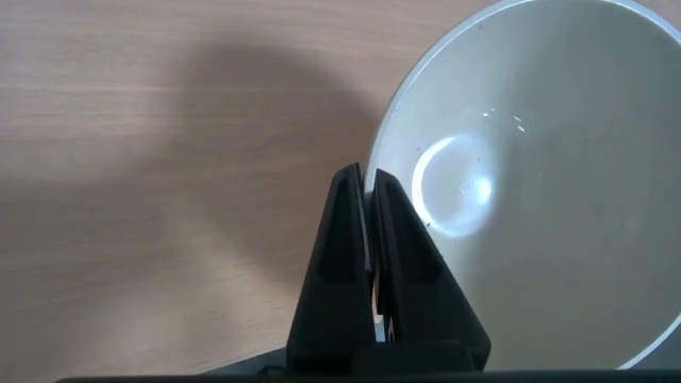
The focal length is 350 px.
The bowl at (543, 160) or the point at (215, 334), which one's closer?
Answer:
The point at (215, 334) is the nearer one.
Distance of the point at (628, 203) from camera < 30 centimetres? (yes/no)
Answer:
Yes
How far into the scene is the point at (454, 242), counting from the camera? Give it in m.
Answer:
Approximately 0.177 metres.
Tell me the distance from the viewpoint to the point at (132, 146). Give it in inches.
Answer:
6.7 inches or so.
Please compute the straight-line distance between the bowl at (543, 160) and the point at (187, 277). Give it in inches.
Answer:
roughly 7.0 inches
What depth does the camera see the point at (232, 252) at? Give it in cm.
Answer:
It's roughly 16.6 centimetres from the lens.
